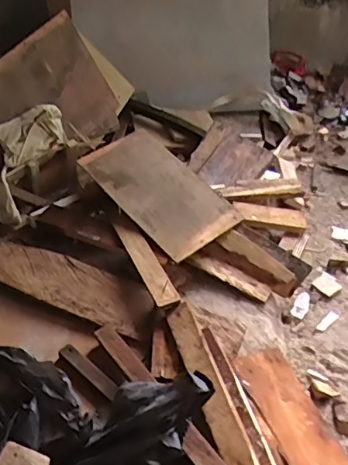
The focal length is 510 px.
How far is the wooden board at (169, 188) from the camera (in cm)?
110.6
